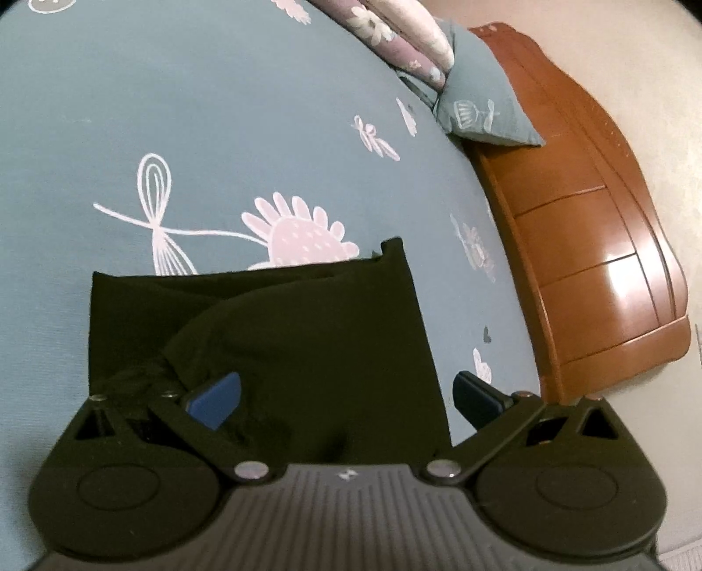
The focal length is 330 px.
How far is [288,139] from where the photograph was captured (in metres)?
0.323

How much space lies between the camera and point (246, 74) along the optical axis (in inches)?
11.95

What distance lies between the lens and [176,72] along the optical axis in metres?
0.225

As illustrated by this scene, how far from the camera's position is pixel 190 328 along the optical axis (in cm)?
16.5

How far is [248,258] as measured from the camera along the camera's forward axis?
239 mm

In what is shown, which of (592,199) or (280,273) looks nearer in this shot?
(280,273)

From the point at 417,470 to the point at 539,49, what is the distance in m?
1.811

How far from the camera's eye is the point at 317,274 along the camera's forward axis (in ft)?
0.886

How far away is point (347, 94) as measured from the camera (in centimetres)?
49.2

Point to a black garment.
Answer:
[306, 333]

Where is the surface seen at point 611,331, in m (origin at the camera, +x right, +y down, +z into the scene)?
(0.809, 0.106, 0.759)

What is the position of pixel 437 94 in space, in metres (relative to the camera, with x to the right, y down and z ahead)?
(0.317, -0.716, 0.965)

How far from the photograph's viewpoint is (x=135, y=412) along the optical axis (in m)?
0.084

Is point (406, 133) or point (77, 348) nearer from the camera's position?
point (77, 348)

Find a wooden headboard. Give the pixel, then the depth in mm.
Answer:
(592,242), 835 mm

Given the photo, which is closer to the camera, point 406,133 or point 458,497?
point 458,497

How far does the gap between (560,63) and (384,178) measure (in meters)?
1.432

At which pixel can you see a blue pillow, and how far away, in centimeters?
(482,114), 91.6 centimeters

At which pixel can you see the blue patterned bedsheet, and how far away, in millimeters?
(219,110), 257 millimeters

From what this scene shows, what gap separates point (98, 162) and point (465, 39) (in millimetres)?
1346

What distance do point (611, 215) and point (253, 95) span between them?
1115 mm
